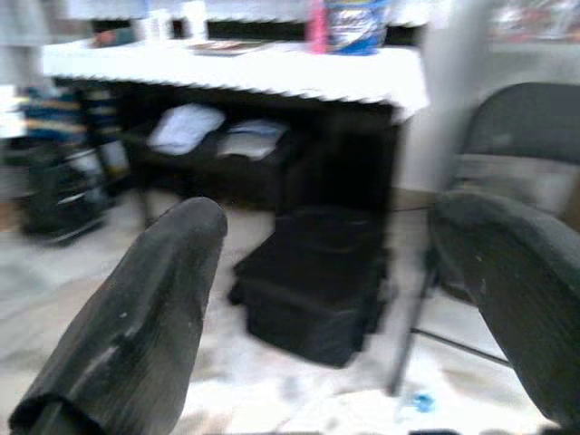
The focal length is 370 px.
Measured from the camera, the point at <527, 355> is 7.1 cm away.
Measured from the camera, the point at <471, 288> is 8.9 cm away.
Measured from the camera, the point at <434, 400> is 90.5 cm away.
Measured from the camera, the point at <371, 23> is 100.9 cm away.
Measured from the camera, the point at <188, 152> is 120.3 cm away.
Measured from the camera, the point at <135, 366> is 6.2 cm away.
